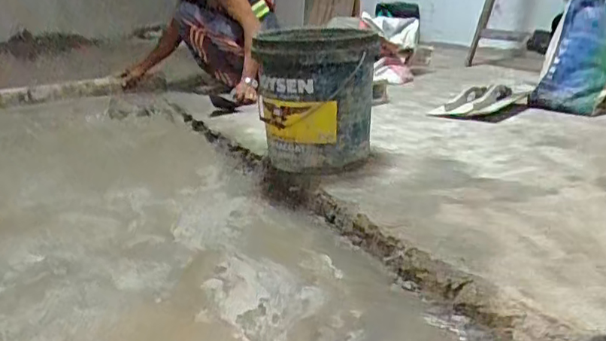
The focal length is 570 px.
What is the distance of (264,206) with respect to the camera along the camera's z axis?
1.354 meters

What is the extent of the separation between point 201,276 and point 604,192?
836 millimetres

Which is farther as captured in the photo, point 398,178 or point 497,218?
point 398,178

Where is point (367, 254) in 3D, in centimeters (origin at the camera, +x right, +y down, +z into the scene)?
(12.3, 16.1, 107.8)

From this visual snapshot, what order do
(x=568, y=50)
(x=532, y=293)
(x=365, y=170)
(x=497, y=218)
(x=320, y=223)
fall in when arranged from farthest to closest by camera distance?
(x=568, y=50) → (x=365, y=170) → (x=320, y=223) → (x=497, y=218) → (x=532, y=293)

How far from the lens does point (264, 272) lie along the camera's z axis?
1.068 m

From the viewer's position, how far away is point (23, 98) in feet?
7.338

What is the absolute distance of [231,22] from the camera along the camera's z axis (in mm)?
2324

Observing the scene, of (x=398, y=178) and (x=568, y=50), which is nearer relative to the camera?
(x=398, y=178)

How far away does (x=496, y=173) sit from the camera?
1.298 metres

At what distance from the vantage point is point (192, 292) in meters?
1.006

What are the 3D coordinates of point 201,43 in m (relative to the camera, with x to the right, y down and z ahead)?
(-0.435, -0.546, 2.469)

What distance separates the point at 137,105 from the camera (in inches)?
93.36

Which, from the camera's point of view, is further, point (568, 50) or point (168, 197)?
point (568, 50)

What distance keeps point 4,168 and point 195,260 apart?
0.933m

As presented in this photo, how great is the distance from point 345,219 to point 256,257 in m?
0.207

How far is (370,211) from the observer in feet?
3.793

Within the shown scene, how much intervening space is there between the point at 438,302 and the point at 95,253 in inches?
27.55

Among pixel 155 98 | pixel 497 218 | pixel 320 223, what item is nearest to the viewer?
pixel 497 218

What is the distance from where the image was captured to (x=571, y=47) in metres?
1.622

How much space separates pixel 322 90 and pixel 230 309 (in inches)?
22.18

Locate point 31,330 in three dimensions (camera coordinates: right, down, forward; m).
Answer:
(-0.441, 0.260, 0.927)

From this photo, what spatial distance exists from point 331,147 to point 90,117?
1207mm
